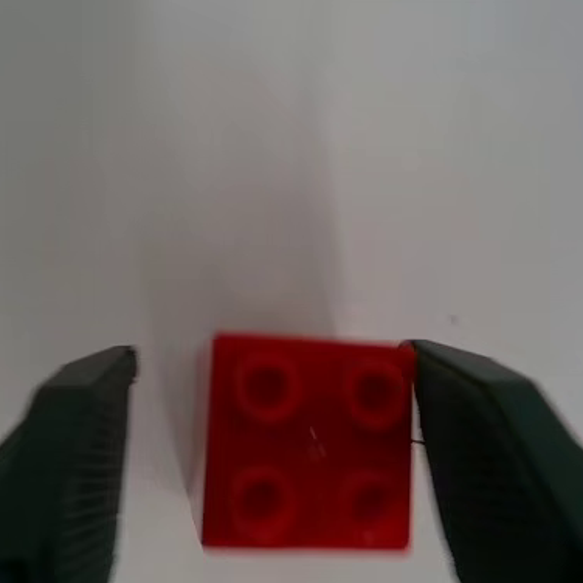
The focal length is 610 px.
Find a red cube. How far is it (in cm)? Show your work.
Location: (307, 439)
Edges: (305, 549), (311, 338)
Size in pixels = √((311 - 305)² + (549 - 338)²) = 211 px
Physical size ≈ 3.1 cm
Depth = focal length × physical size / size in pixels = 610 × 3.1 / 211 = 9.0 cm
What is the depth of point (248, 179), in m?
0.126
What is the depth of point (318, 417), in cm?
9.2
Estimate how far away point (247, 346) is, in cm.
9.2
